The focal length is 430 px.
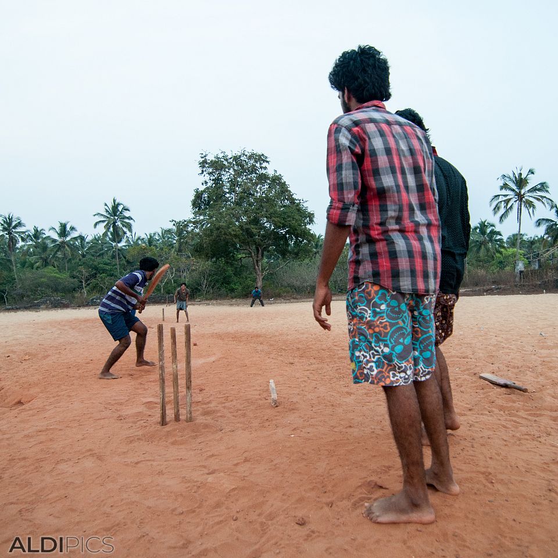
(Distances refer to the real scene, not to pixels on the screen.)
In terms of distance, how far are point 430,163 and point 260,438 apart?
2.19 metres

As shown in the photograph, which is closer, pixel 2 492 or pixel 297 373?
pixel 2 492

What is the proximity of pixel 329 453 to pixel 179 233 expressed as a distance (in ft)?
94.3

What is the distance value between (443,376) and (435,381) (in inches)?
27.0

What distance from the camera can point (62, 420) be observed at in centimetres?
395

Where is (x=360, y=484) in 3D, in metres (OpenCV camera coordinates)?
(0.44, 1.11, 2.31)

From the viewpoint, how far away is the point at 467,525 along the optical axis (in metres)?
1.92

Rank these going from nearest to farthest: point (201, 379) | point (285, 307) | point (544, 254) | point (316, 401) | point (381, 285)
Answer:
1. point (381, 285)
2. point (316, 401)
3. point (201, 379)
4. point (285, 307)
5. point (544, 254)

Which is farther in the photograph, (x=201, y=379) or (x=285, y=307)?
(x=285, y=307)

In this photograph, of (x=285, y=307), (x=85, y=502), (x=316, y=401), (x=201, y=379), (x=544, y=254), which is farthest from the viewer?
(x=544, y=254)

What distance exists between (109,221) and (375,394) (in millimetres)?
47042

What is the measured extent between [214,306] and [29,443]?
22.6 meters

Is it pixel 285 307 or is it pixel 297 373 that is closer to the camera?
pixel 297 373

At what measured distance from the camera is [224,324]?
45.0 feet

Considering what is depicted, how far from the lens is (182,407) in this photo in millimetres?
4242

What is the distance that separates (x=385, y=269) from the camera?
6.39ft

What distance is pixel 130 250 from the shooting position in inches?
1516

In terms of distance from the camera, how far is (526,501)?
6.83 feet

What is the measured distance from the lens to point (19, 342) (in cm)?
1005

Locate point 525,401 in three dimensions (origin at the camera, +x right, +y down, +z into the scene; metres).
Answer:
(2.15, 1.07, 3.74)

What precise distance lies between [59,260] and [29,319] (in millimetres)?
33714

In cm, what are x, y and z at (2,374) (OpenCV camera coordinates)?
(-420, 144, 651)

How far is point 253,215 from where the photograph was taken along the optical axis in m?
27.8
